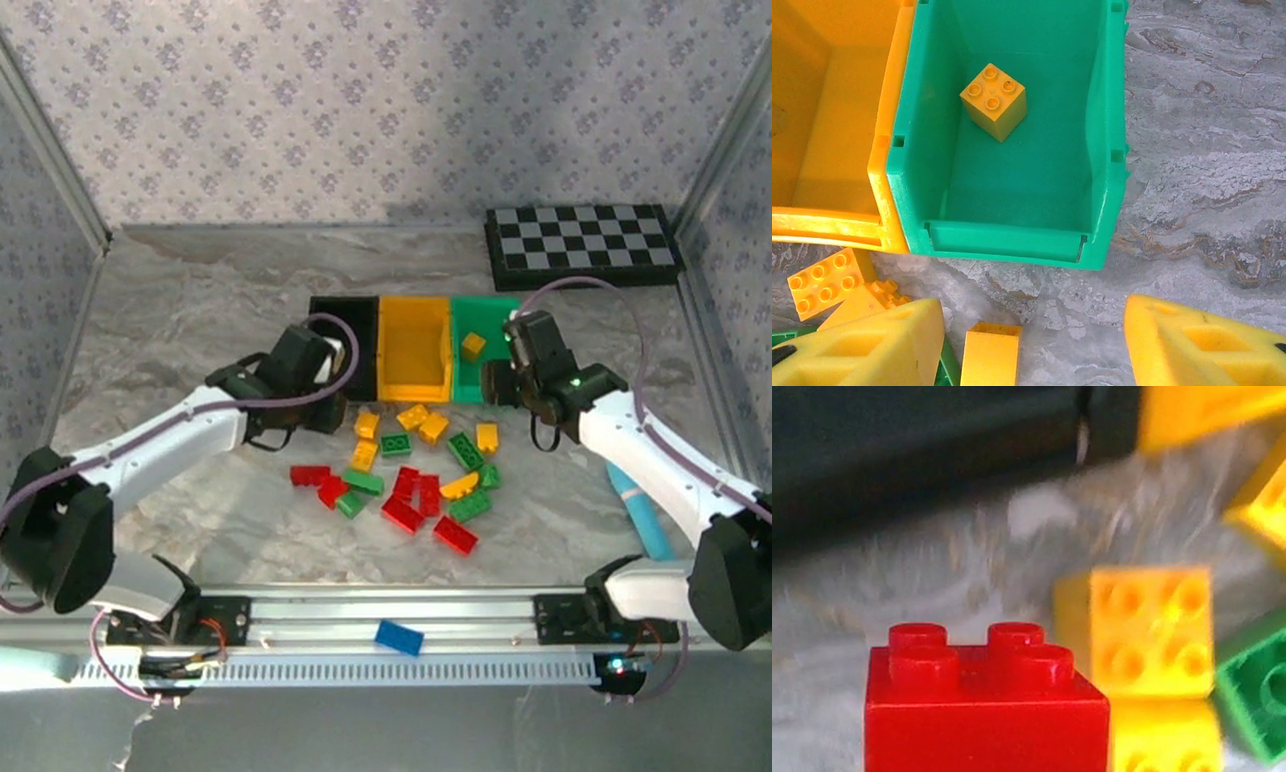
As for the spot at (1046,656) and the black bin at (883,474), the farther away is the black bin at (883,474).
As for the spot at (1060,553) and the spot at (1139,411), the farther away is the spot at (1060,553).
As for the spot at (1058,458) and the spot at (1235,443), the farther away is the spot at (1235,443).
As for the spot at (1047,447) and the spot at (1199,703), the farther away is the spot at (1199,703).
